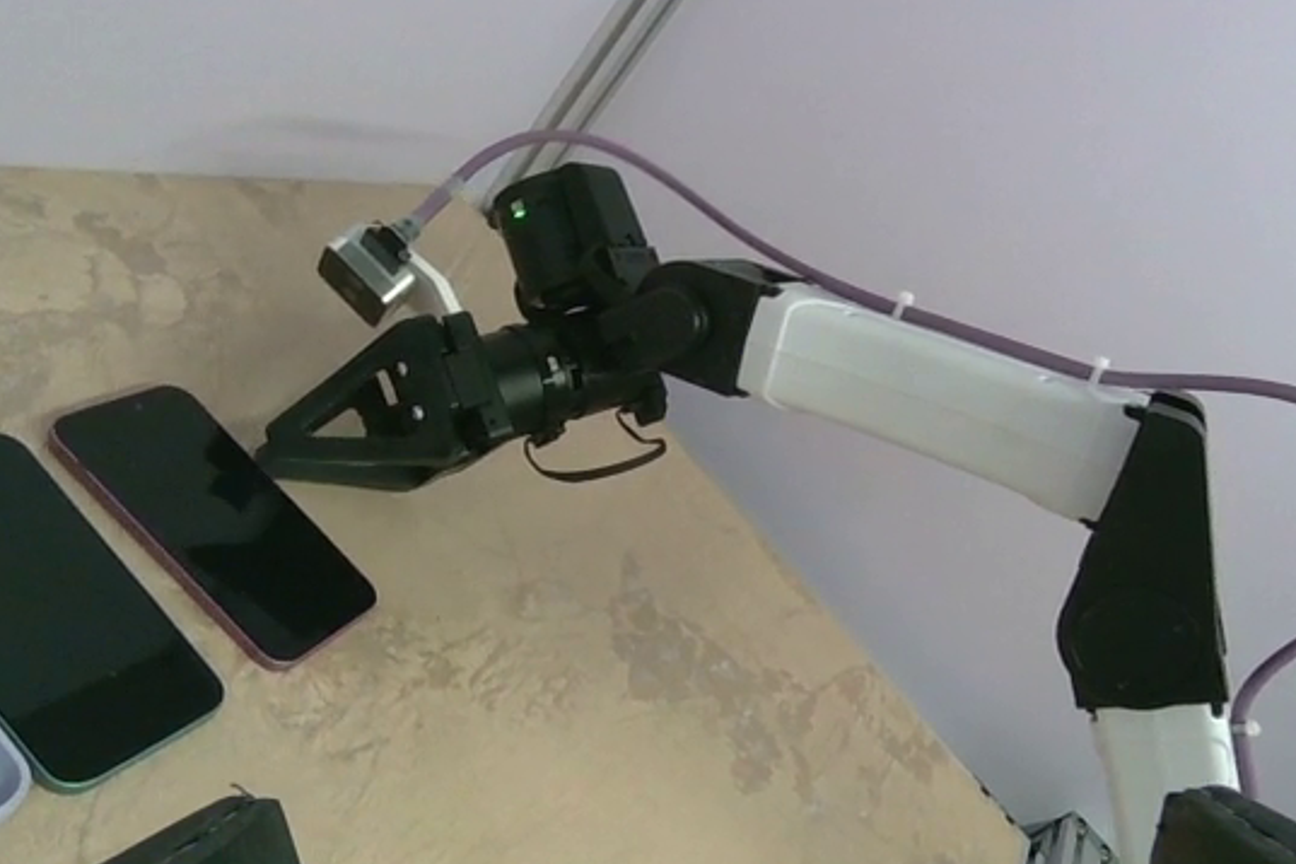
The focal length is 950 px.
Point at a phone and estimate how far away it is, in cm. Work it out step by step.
Pixel: (143, 450)
Opposite edges: (101, 403), (331, 638)
Apparent size = sqrt((331 - 101)**2 + (638 - 403)**2) = 329 px
Physical size ~ 14.6 cm
Distance from the camera = focal length * physical size / apparent size = 950 * 14.6 / 329 = 42.2 cm
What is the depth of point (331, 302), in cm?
58.5
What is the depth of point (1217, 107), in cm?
61.5
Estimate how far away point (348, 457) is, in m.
0.42
